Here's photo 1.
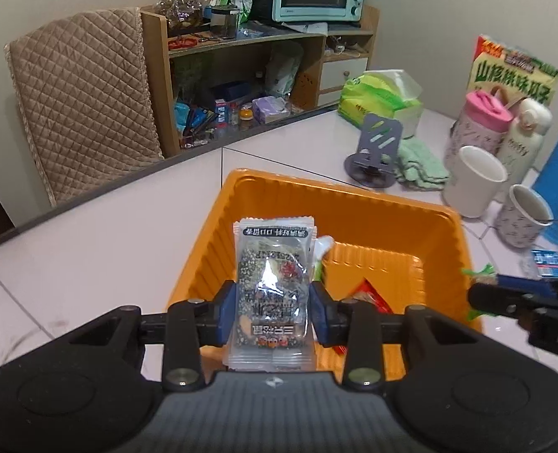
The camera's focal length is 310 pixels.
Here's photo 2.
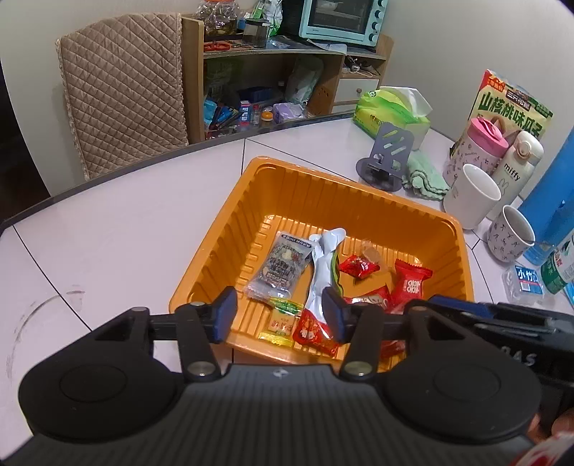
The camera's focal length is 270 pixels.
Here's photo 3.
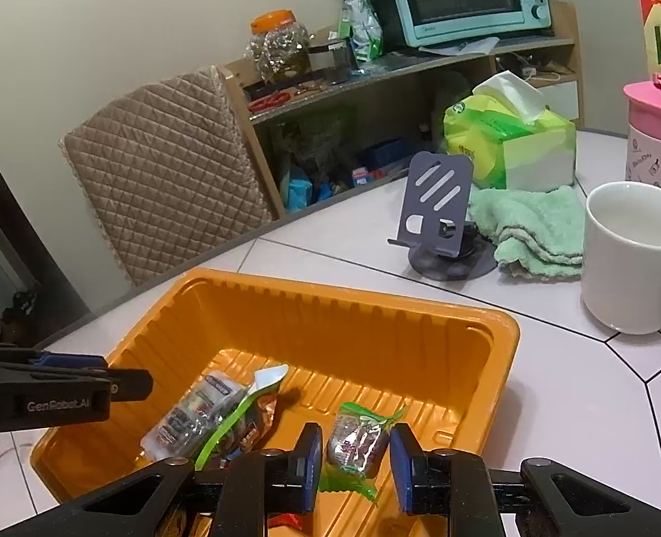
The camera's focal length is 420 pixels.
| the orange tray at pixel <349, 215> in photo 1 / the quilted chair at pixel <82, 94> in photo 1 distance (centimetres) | 87.1 |
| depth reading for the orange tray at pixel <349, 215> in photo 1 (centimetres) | 35.4 |
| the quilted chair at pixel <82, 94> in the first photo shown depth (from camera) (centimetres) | 74.4 |
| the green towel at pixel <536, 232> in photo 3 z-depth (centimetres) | 32.4 |
